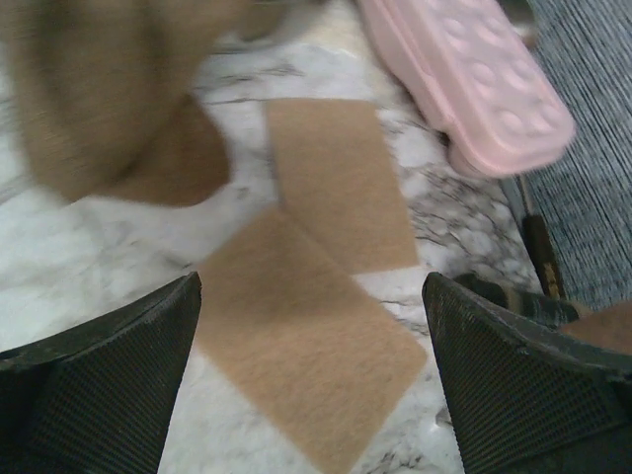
Looking at the spot at (541, 205) and the spot at (121, 285), the camera sits closer to the spot at (121, 285).
Along the camera's viewing axis, the spot at (95, 459) is 81 mm out.
The spot at (412, 342) lies at roughly 256 mm from the camera.
In the comparison between the spot at (375, 412) and the spot at (439, 203), the closer to the camera is the spot at (375, 412).
